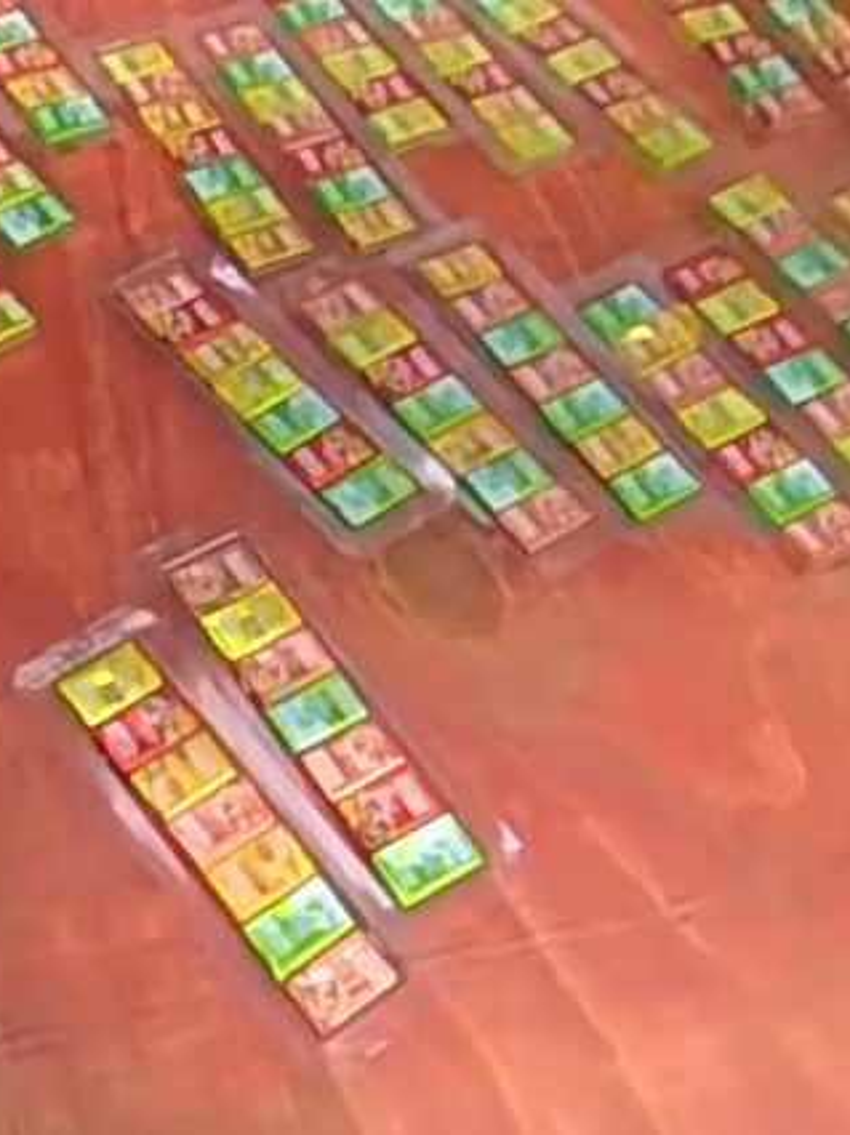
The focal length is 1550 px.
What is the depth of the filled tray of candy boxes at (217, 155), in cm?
54.7
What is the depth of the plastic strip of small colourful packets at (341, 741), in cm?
43.0
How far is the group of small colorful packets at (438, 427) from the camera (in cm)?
49.0
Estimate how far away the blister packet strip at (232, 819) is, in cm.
41.0
